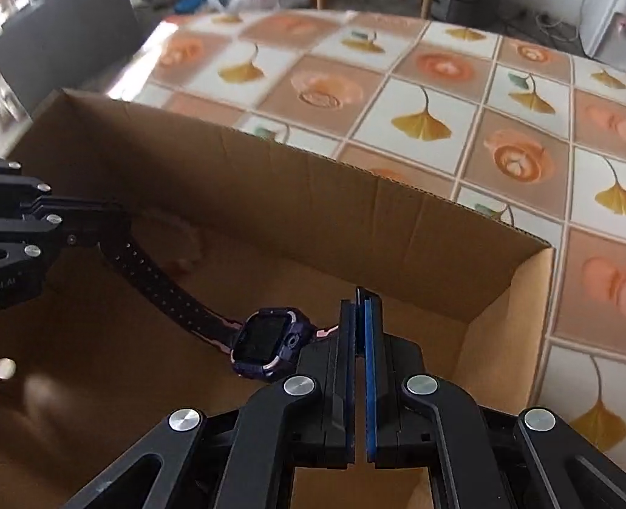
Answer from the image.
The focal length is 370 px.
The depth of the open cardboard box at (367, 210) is 163 mm.
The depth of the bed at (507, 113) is 292 mm.
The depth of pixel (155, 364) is 209 mm.
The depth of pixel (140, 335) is 217 mm.
